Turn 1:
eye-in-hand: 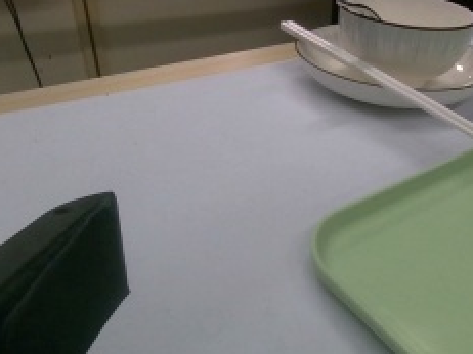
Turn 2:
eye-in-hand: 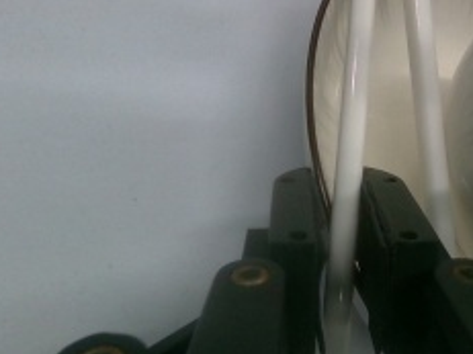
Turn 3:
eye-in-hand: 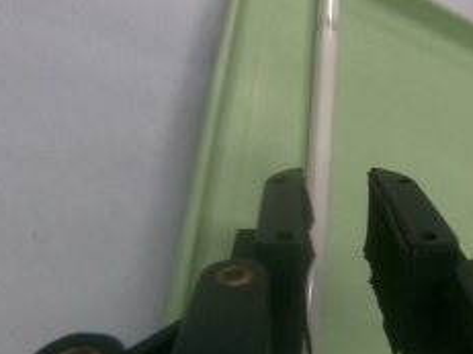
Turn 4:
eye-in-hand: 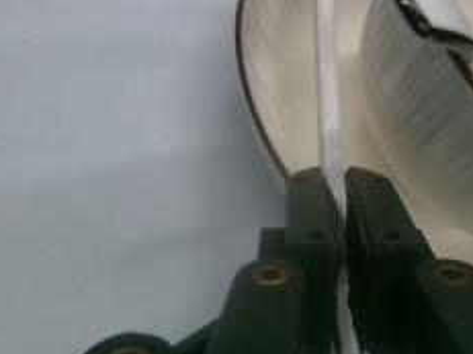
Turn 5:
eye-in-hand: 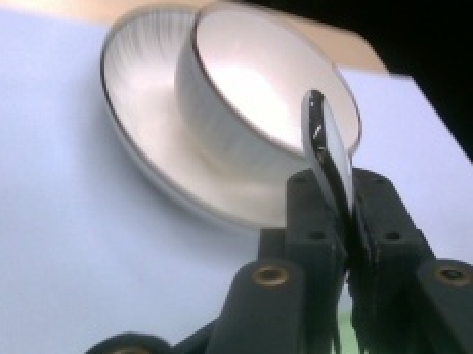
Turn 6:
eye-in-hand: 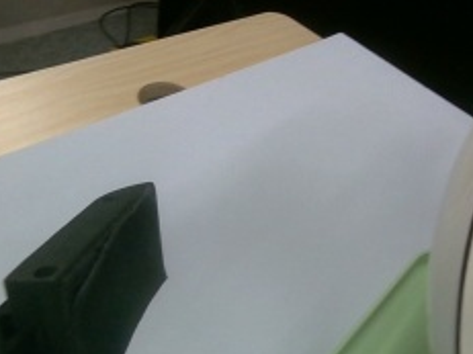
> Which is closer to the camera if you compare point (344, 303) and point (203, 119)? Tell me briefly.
Point (344, 303) is nearer the lens.
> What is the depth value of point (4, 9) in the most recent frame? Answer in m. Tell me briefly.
Its depth is about 1.64 metres.
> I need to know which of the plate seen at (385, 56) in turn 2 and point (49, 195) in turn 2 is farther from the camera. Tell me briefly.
The plate seen at (385, 56) in turn 2 is further away.
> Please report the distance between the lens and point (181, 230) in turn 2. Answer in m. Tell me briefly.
Maybe 0.12 metres.
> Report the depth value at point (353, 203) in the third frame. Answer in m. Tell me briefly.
The camera is 0.14 metres from point (353, 203) in the third frame.
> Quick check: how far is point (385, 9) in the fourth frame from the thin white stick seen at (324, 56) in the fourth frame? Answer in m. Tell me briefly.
Just about 0.02 metres.
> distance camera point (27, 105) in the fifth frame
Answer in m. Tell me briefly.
It's roughly 0.25 metres from the lens.
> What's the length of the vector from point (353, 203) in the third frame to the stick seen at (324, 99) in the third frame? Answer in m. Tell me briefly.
Approximately 0.04 metres.
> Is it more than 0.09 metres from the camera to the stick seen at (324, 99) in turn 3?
yes
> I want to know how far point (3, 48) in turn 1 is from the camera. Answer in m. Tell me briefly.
Roughly 1.37 metres from the viewpoint.
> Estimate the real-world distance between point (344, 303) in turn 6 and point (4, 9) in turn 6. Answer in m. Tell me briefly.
Roughly 1.75 metres.
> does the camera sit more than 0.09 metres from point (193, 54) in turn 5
yes
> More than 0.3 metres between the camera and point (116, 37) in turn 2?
no
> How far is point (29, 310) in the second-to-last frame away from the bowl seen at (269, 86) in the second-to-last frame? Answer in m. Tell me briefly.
Approximately 0.19 metres.
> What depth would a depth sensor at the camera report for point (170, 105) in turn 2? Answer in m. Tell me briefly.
Around 0.13 metres.
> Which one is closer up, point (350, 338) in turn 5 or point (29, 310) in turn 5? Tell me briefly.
Point (29, 310) in turn 5 is nearer.
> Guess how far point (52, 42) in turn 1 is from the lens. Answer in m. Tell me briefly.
Looks like 1.43 metres.
